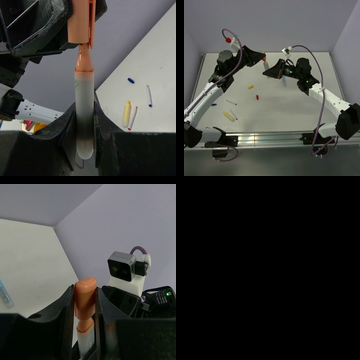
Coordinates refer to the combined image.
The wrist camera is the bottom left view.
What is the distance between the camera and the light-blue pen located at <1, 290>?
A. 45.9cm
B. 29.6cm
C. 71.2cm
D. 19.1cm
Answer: A. 45.9cm
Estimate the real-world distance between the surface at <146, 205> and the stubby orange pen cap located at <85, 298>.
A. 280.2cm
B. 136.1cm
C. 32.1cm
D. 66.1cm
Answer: D. 66.1cm
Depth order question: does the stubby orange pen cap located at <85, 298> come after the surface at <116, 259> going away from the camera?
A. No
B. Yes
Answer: A. No
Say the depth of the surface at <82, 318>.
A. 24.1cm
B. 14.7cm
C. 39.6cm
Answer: B. 14.7cm
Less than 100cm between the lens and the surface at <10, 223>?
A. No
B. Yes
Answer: B. Yes
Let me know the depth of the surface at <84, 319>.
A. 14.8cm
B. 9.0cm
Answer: A. 14.8cm
